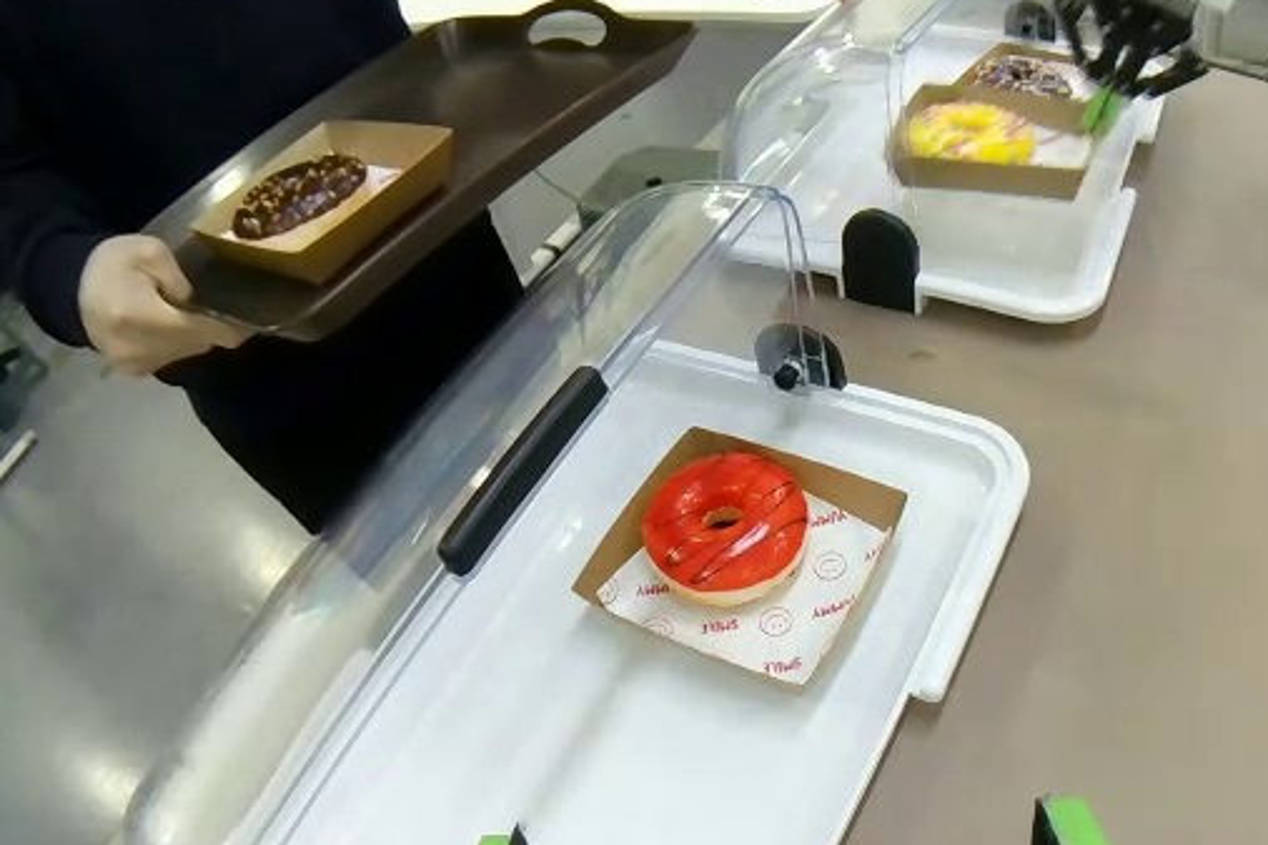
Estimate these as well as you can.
The white tray @ 687,791 and the red donut @ 725,522 sit about 15 centimeters from each other.
The white tray @ 687,791 sits 44 centimeters from the camera.
In reality, the red donut @ 725,522 is 9 centimeters wide.
The depth of the red donut @ 725,522 is 49 centimeters.
